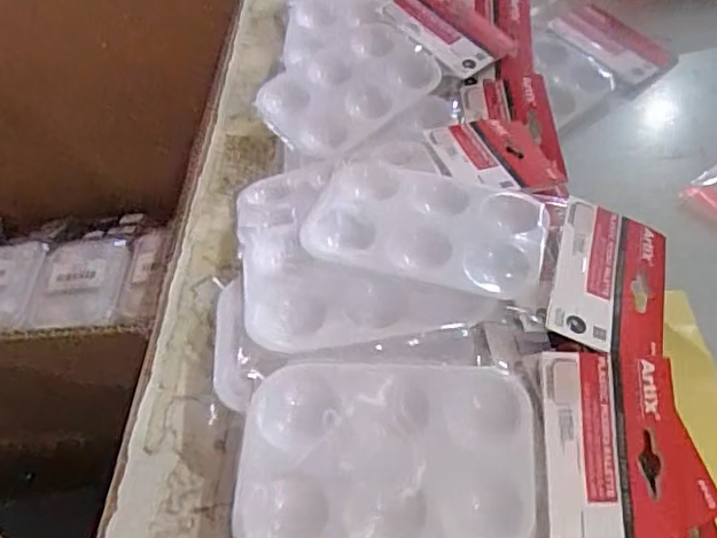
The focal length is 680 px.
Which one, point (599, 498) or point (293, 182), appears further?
point (293, 182)

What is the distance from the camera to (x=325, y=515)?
295 millimetres

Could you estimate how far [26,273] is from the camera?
2.874 ft

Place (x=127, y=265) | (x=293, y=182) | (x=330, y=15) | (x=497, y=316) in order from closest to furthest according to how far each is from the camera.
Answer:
(x=497, y=316)
(x=293, y=182)
(x=330, y=15)
(x=127, y=265)

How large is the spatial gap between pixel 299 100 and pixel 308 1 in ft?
0.43

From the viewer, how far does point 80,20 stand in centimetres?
92.1

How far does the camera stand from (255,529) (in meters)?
0.29

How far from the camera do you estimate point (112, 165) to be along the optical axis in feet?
3.26

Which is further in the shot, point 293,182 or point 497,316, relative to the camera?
point 293,182

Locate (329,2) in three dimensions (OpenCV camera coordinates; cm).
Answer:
(-2.2, -22.4, 58.1)

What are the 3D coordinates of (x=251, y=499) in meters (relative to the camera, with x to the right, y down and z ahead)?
(-0.042, 0.096, 0.300)

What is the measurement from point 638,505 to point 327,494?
5.37 inches

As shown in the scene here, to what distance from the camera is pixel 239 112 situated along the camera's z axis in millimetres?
566

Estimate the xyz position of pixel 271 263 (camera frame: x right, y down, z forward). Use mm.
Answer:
(-42, -3, 364)

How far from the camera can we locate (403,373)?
12.29 inches

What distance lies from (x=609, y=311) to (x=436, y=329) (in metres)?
0.09

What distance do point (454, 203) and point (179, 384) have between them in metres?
0.18

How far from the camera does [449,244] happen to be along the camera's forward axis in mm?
354

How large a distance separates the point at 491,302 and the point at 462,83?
238mm

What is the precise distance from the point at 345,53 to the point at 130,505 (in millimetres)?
336

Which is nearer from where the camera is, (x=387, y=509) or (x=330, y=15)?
(x=387, y=509)

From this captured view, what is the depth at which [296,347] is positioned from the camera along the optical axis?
331 mm

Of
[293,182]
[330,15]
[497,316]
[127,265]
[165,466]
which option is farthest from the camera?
[127,265]
